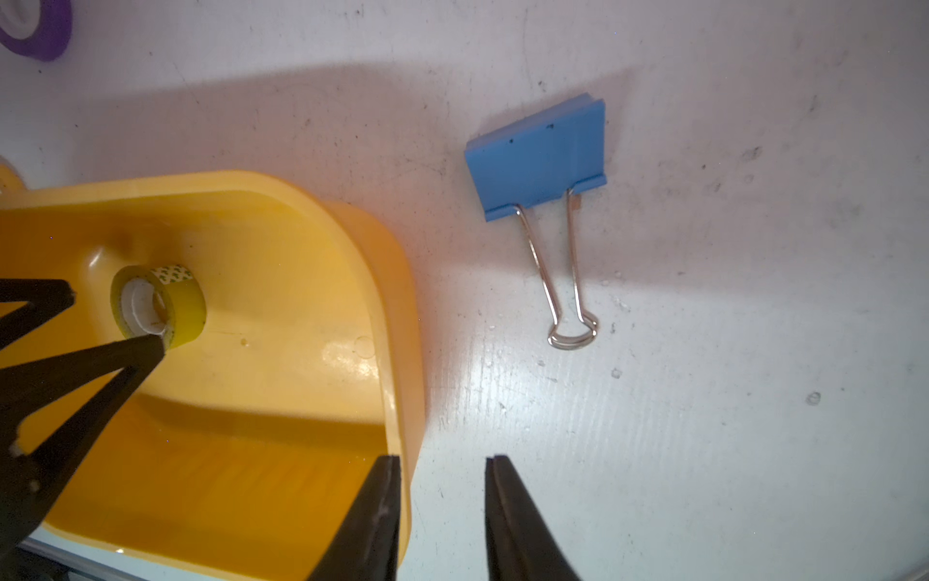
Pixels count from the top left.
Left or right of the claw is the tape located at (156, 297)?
That's left.
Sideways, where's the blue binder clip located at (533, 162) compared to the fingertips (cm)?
3.0 centimeters right, approximately.
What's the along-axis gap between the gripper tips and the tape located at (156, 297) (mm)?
About 110 millimeters, forward only.
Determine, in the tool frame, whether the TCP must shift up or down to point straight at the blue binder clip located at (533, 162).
Move up.
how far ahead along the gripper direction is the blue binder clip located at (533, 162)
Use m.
0.071 meters.
